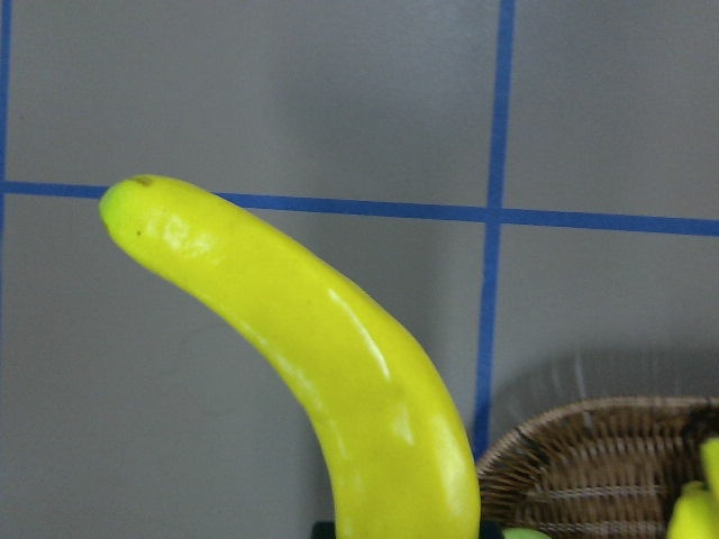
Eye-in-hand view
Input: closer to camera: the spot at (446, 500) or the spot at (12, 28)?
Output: The nearer one is the spot at (446, 500).
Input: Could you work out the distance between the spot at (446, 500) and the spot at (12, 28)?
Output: About 0.505 metres apart.
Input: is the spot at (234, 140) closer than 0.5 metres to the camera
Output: Yes.
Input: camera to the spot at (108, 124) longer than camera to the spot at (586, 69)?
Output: Yes.
